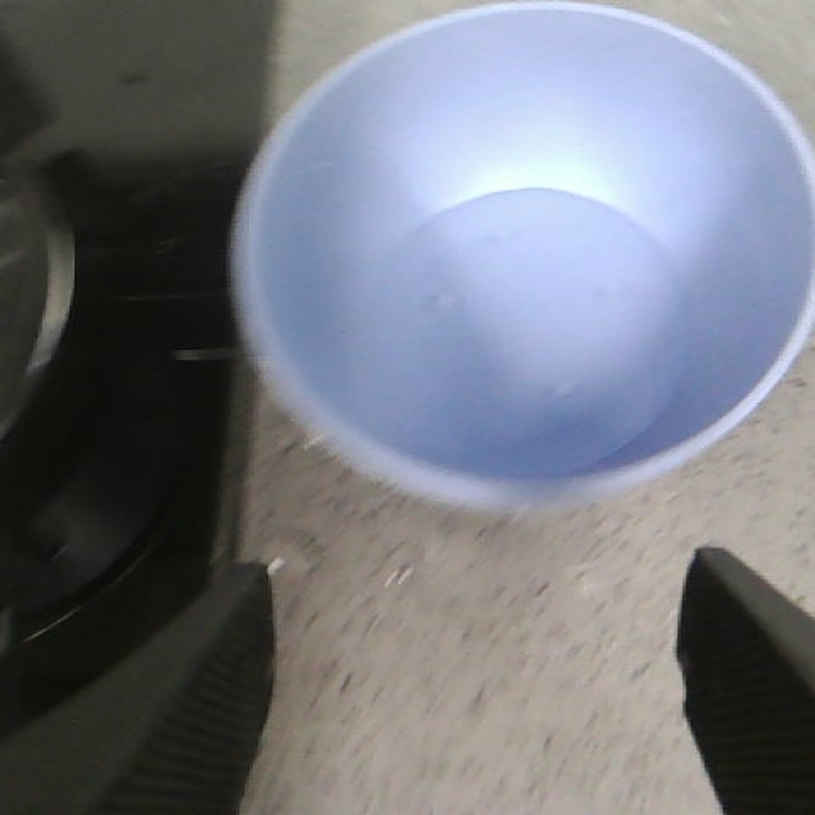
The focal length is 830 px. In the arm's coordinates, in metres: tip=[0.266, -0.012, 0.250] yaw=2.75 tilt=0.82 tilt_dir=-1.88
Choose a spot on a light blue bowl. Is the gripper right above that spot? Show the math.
Light blue bowl: pixel (527, 255)
Spot straight below the gripper: (528, 707)
Offset right in the picture ≈ 0.008 m
Offset up in the picture ≈ 0.144 m
Picture right, in the arm's axes = (cos(yaw), sin(yaw)) = (cos(2.75), sin(2.75)) = (-0.924, 0.382)
Picture up, in the arm's axes = (-sin(yaw), cos(yaw)) = (-0.382, -0.924)
Move = offset right * picture right + offset up * picture up = 0.008 * (-0.924, 0.382) + 0.144 * (-0.382, -0.924) = (-0.062, -0.130) m
Target = tip + move = (0.266, -0.012) + (-0.062, -0.130) = (0.204, -0.142) m
Distance to move = sqrt((-0.062)^2 + (-0.130)^2) = 0.144 m
Lined up (within 0.02 m)? 0.144 >= 0.02, so no
